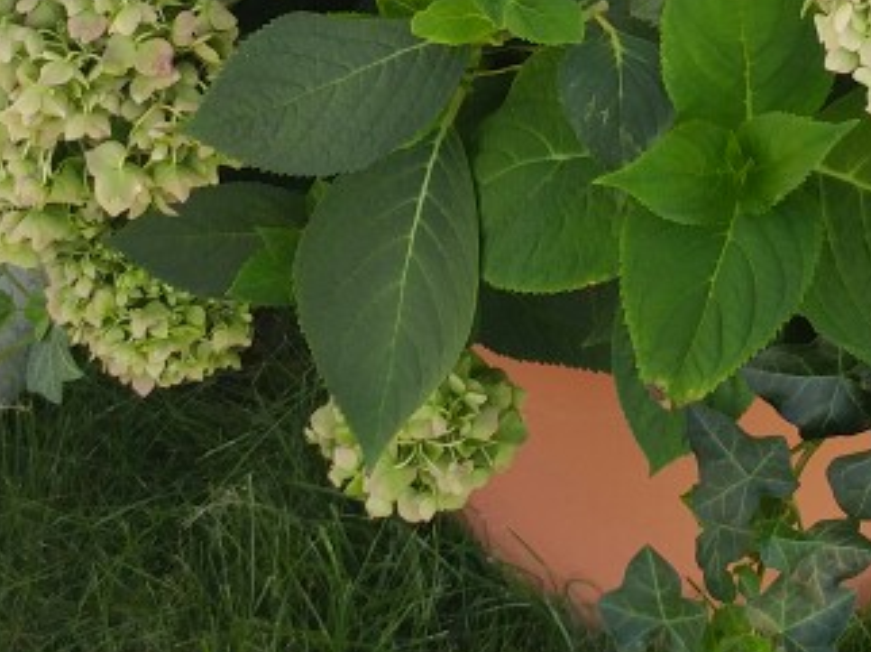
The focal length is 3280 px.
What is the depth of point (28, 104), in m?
1.621
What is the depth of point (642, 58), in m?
1.559
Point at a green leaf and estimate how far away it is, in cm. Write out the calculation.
Pixel: (390, 282)
Opposite edges: (361, 445), (417, 144)
Size in the image = √((417 - 361)² + (445 - 144)²) = 306 px
True size ≈ 14.6 cm
Depth = focal length × true size / size in the image = 3280 × 14.6 / 306 = 156.5 cm
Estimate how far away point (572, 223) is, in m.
1.572
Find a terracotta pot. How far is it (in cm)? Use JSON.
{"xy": [634, 507], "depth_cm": 183.2}
